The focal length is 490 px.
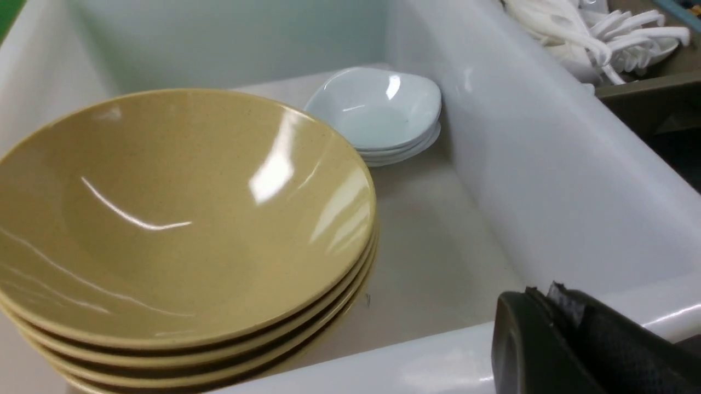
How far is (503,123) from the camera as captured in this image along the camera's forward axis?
1.260 ft

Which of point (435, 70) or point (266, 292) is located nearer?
point (266, 292)

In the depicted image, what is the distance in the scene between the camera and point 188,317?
323 millimetres

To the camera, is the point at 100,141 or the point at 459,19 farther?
the point at 459,19

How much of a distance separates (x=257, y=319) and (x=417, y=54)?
15.39 inches

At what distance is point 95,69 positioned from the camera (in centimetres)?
54.4

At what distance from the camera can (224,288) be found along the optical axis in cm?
34.5

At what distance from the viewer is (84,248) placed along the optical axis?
322 millimetres

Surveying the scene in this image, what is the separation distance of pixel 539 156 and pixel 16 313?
12.57 inches

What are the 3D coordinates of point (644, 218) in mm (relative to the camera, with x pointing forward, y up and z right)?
(259, -8, 152)

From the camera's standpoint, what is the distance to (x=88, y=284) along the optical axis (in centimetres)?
30.6

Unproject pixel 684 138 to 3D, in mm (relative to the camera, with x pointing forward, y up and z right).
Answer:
(499, 65, 334)

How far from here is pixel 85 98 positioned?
1.637 feet

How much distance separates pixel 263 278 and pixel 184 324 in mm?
61

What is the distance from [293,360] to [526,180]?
215 mm

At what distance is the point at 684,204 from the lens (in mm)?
246

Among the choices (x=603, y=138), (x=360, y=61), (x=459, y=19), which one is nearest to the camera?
(x=603, y=138)

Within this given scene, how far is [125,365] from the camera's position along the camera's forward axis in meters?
0.228

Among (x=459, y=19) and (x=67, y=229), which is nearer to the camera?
(x=67, y=229)

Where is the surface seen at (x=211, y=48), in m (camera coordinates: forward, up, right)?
(0.577, 0.179, -0.165)

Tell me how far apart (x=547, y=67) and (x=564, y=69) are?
1.2 cm

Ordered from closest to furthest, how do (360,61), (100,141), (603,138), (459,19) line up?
(603,138) < (100,141) < (459,19) < (360,61)

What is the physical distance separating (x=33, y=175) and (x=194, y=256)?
113 mm
